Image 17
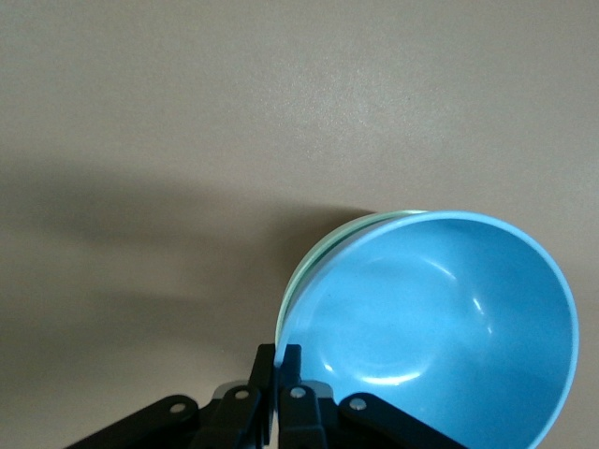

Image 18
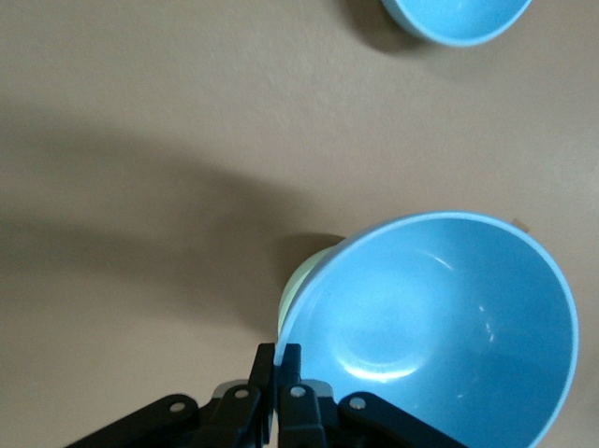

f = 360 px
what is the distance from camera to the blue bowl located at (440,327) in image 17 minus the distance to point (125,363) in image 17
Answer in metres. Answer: -0.046 m
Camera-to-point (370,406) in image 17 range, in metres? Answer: 0.108 m
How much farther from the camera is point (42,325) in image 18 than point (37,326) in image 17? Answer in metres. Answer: 0.086 m
